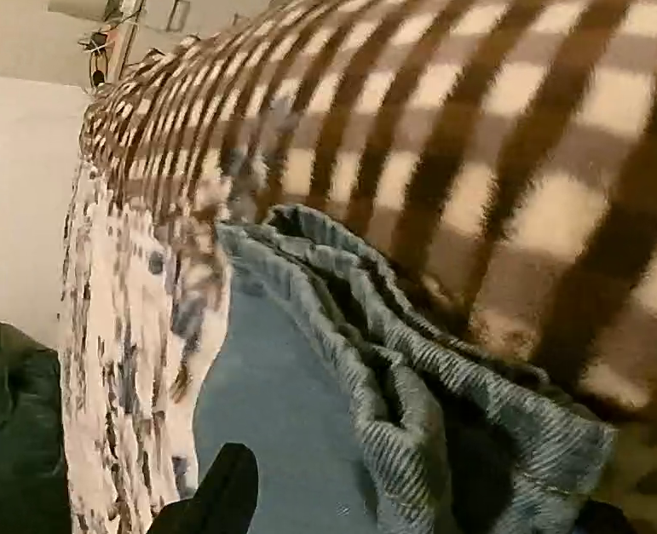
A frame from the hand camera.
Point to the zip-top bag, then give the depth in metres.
I can't tell, because I don't see any zip-top bag.
